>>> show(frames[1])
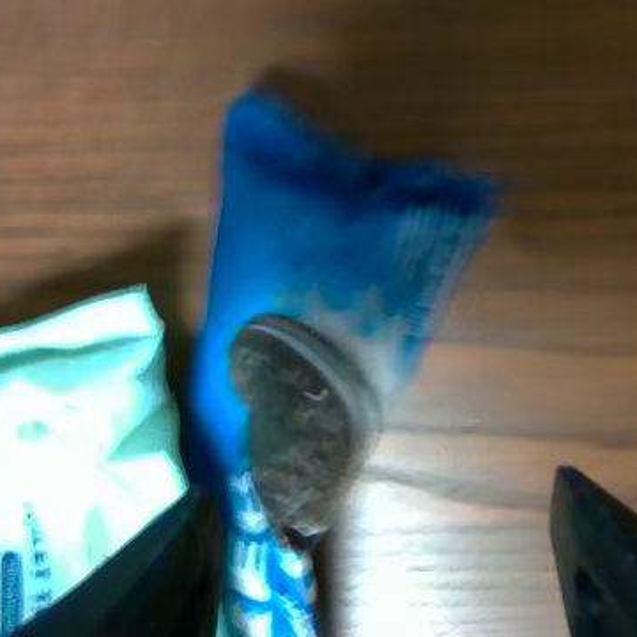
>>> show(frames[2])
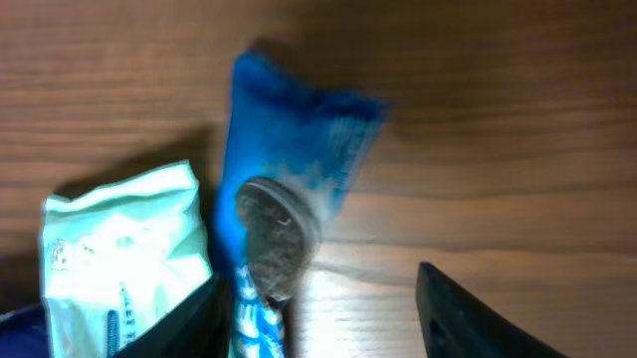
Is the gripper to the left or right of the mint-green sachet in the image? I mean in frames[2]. right
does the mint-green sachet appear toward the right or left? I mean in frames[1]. left
